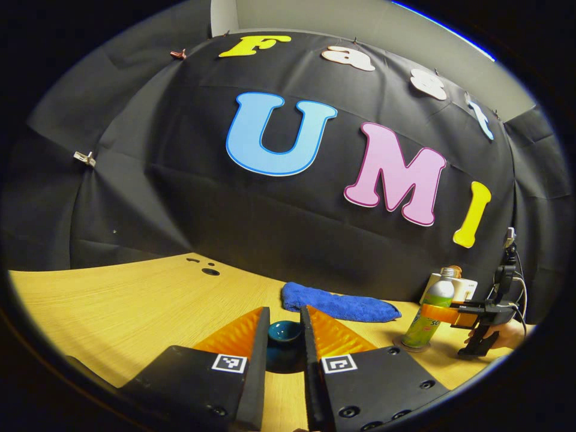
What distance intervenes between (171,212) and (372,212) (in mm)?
689

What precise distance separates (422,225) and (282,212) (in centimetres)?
49.9

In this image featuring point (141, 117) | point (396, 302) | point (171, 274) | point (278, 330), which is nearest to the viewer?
point (278, 330)

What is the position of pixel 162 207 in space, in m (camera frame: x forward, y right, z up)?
(0.585, -0.451, 0.037)

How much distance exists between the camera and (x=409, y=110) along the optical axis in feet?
1.82

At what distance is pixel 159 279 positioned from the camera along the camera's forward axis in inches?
13.54

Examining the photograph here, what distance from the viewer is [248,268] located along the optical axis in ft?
2.08

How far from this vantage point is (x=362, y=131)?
562 millimetres

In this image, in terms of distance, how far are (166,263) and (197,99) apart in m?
0.67

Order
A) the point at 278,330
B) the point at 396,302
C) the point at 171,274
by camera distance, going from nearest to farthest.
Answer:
1. the point at 278,330
2. the point at 171,274
3. the point at 396,302

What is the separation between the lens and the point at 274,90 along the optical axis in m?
0.56

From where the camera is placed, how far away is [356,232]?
1.916 ft

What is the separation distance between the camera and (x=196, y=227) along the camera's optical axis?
24.31 inches

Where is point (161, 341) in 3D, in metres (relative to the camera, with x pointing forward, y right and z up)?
(0.155, -0.164, -0.184)

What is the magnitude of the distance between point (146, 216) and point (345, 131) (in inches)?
30.02

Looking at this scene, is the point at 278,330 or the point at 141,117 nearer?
the point at 278,330

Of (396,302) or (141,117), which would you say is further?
(396,302)

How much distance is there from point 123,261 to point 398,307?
102.0 cm

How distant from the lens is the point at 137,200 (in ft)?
1.71

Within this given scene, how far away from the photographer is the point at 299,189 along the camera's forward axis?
0.58 m

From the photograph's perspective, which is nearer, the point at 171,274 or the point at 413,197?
the point at 171,274

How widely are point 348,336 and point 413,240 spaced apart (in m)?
0.64

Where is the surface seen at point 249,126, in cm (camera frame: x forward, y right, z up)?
(55.8, -12.3, 33.5)
